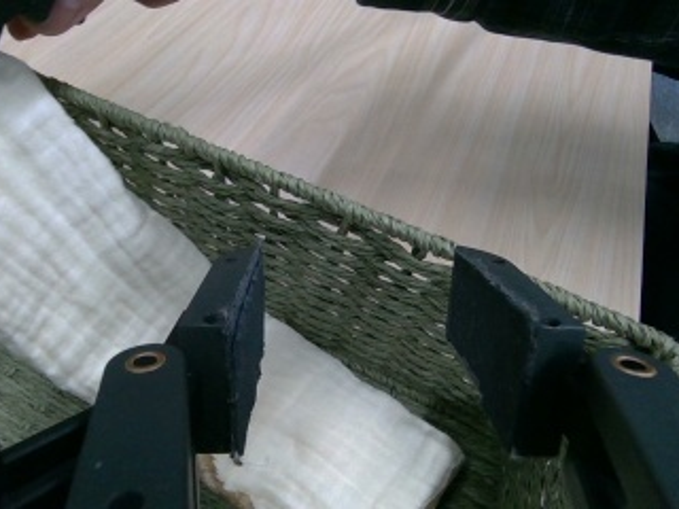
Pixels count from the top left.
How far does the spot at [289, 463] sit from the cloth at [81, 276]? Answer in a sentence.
It's about 4.7 inches.
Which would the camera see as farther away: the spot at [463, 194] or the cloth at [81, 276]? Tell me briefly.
Probably the spot at [463, 194].
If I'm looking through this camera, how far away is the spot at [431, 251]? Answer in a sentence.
The spot at [431, 251] sits about 6.0 inches away.
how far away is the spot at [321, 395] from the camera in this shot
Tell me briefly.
Roughly 8.7 inches from the viewpoint.
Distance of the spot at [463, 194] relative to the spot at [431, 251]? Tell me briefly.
Looks like 7.8 inches.
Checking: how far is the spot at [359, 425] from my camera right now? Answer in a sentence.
I'd say 8.6 inches.
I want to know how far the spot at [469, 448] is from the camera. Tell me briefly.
Roughly 9.1 inches.
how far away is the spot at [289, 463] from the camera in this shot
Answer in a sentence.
The spot at [289, 463] sits about 8.0 inches away.
